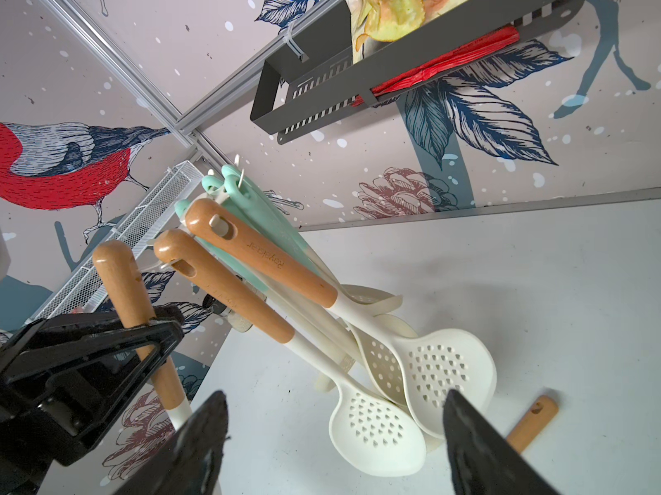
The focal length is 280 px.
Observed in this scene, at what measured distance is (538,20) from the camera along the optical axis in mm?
237

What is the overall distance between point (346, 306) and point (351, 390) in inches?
4.51

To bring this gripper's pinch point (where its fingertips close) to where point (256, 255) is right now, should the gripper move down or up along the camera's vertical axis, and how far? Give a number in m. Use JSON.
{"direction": "up", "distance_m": 0.044}

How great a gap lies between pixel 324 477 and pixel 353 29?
0.586m

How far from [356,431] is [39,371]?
0.279 meters

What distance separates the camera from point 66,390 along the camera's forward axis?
16.3 cm

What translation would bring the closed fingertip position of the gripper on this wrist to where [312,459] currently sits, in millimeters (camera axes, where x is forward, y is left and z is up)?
(370, 31, -279)

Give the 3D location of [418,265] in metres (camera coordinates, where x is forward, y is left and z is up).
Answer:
(0.569, -0.180, -0.033)

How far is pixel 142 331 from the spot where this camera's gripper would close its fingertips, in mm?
147

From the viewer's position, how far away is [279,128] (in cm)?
42.8

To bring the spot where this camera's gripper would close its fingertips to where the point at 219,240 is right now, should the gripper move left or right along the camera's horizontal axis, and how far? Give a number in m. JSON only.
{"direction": "left", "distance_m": 0.070}

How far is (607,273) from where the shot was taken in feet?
1.263

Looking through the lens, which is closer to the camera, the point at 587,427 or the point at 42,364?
the point at 42,364

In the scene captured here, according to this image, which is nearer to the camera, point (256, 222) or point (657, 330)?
point (256, 222)

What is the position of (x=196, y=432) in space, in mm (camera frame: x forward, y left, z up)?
(81, 38, -50)

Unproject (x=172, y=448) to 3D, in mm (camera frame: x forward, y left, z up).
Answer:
(72, 41, -48)

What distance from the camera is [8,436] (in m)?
0.145

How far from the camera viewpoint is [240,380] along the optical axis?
2.182 ft

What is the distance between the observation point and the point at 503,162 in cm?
51.7

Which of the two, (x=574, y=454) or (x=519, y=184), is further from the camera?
(x=519, y=184)

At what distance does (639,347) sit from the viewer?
1.073 feet

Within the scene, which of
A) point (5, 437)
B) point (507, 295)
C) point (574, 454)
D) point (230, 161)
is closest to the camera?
point (5, 437)

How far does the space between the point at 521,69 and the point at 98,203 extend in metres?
0.857

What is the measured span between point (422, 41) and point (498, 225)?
0.373m

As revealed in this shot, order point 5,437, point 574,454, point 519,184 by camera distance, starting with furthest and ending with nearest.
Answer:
point 519,184, point 574,454, point 5,437

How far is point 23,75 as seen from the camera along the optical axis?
54.9 cm

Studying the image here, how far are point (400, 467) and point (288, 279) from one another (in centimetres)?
24.4
